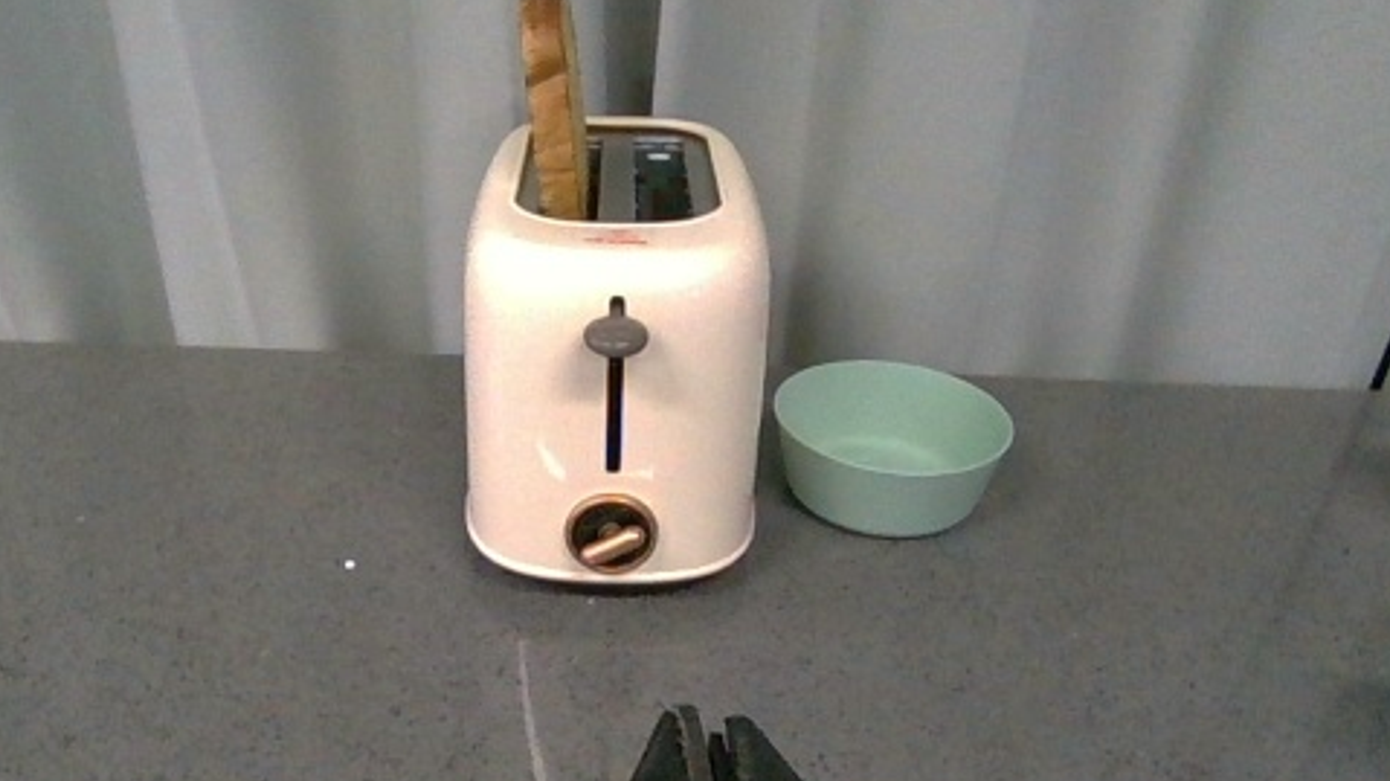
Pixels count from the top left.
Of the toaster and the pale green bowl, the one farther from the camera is the pale green bowl.
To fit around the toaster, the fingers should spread 4.8in.
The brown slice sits 18.6in from the camera.
